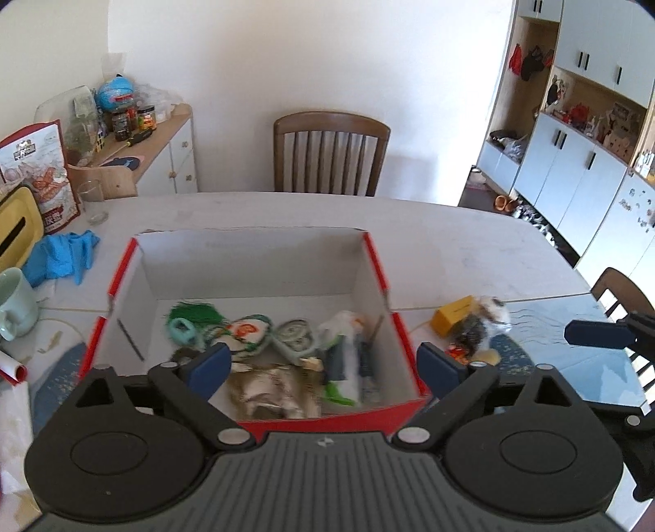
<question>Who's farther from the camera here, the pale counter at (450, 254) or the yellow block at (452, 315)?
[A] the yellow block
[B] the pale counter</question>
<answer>[B] the pale counter</answer>
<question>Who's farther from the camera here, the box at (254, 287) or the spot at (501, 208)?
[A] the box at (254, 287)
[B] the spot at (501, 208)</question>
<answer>[B] the spot at (501, 208)</answer>
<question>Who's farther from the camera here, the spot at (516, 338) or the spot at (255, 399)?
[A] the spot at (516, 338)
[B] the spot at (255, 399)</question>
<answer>[A] the spot at (516, 338)</answer>
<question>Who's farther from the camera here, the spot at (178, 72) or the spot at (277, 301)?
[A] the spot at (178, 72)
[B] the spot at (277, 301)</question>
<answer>[A] the spot at (178, 72)</answer>
